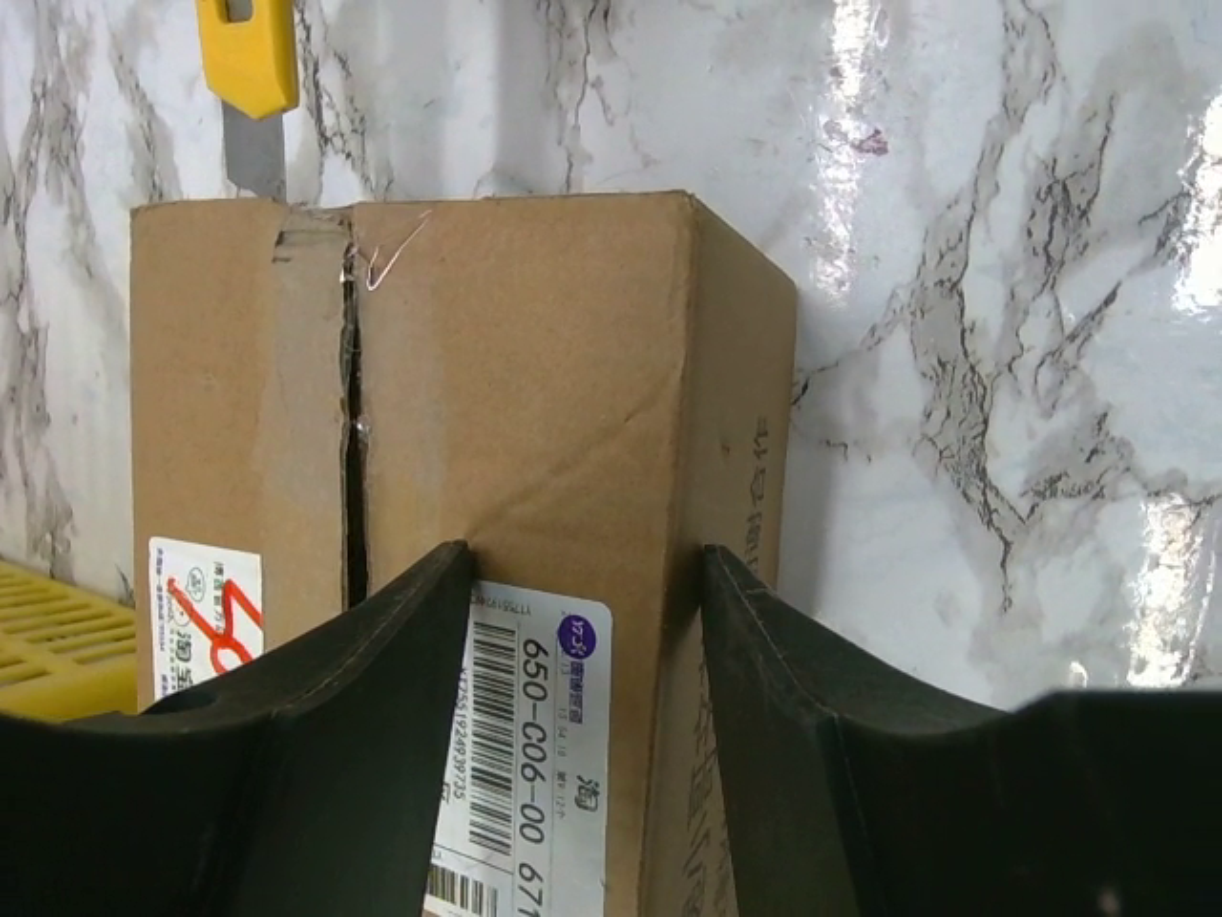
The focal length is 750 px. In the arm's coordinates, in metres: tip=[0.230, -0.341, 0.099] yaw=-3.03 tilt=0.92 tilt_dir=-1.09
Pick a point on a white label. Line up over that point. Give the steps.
White label: at (520, 849)
Where the gripper would land: (584, 561)
Error right in the image ≈ -0.007 m
Error up in the image ≈ -0.054 m
Image right, in the arm's axes = (cos(yaw), sin(yaw)) = (cos(-3.03), sin(-3.03)) = (-0.994, -0.111)
Image up, in the arm's axes = (-sin(yaw), cos(yaw)) = (0.111, -0.994)
Move = error right × image right + error up × image up = -0.007 × (-0.994, -0.111) + (-0.054) × (0.111, -0.994) = (0.001, 0.054) m
Target = tip + move = (0.230, -0.341) + (0.001, 0.054) = (0.231, -0.287) m
Length of the move = √(0.001² + 0.054²) = 0.054 m
Lined up before moving (within 0.02 m)? 0.054 ≥ 0.02, so no
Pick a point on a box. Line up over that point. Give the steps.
Box: at (545, 381)
Where the gripper would land: (584, 561)
Error right in the image ≈ 0.000 m
Error up in the image ≈ 0.035 m
Image right, in the arm's axes = (cos(yaw), sin(yaw)) = (cos(-3.03), sin(-3.03)) = (-0.994, -0.111)
Image up, in the arm's axes = (-sin(yaw), cos(yaw)) = (0.111, -0.994)
Move = error right × image right + error up × image up = 0.000 × (-0.994, -0.111) + 0.035 × (0.111, -0.994) = (0.004, -0.035) m
Target = tip + move = (0.230, -0.341) + (0.004, -0.035) = (0.234, -0.376) m
Length of the move = √(0.004² + (-0.035)²) = 0.035 m
Lined up before moving (within 0.02 m)? 0.035 ≥ 0.02, so no
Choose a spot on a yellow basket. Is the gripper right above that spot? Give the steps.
Yellow basket: at (65, 639)
Where the gripper would land: (584, 561)
Error right in the image ≈ -0.238 m
Error up in the image ≈ -0.051 m
Image right, in the arm's axes = (cos(yaw), sin(yaw)) = (cos(-3.03), sin(-3.03)) = (-0.994, -0.111)
Image up, in the arm's axes = (-sin(yaw), cos(yaw)) = (0.111, -0.994)
Move = error right × image right + error up × image up = -0.238 × (-0.994, -0.111) + (-0.051) × (0.111, -0.994) = (0.231, 0.077) m
Target = tip + move = (0.230, -0.341) + (0.231, 0.077) = (0.461, -0.264) m
Length of the move = √(0.231² + 0.077²) = 0.243 m
Lined up (within 0.02 m)? 0.243 ≥ 0.02, so no
